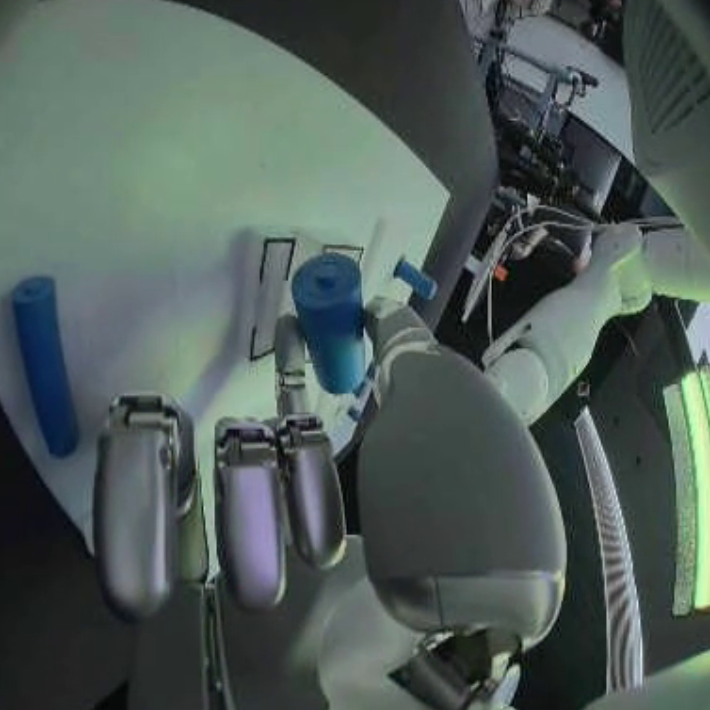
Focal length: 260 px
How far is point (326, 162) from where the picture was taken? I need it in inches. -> around 5.0 inches
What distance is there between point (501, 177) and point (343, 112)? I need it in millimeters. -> around 664 millimeters
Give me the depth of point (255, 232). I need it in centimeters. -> around 11.2 centimeters
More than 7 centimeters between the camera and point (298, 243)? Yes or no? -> yes
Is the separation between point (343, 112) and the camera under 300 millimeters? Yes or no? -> yes
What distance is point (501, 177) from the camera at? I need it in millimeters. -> around 564 millimeters
